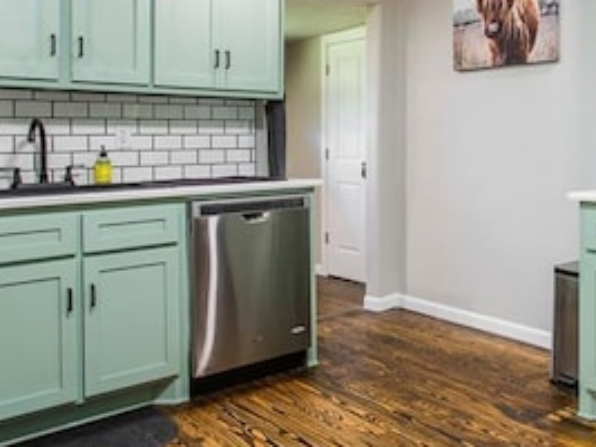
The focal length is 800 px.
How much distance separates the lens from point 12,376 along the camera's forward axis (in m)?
3.23

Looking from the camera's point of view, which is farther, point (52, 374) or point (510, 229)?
point (510, 229)

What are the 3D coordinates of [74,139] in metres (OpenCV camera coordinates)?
(-1.01, -0.38, 3.99)

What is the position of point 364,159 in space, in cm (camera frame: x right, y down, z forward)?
(51, -47, 595)

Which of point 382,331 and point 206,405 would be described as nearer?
point 206,405

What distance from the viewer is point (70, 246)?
3.34m

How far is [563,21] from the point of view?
13.4ft

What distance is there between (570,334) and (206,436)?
167 centimetres

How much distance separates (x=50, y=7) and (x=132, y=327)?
1357 mm

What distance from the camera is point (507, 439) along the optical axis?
2992mm

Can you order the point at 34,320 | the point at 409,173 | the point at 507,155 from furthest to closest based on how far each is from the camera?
the point at 409,173 → the point at 507,155 → the point at 34,320

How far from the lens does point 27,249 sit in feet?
10.6

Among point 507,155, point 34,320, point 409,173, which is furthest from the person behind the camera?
point 409,173

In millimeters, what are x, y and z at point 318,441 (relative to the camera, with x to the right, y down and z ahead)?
(83, 840, 3088)

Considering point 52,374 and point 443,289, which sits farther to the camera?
point 443,289

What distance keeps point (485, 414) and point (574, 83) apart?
1857mm

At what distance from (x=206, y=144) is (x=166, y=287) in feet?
3.53

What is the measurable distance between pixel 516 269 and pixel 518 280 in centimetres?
7

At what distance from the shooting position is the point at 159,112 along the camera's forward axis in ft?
13.9

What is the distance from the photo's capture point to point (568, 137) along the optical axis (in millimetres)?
4112

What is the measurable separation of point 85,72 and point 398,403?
1952 mm

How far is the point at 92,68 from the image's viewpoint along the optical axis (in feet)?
12.1

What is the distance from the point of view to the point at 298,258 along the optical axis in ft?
13.1
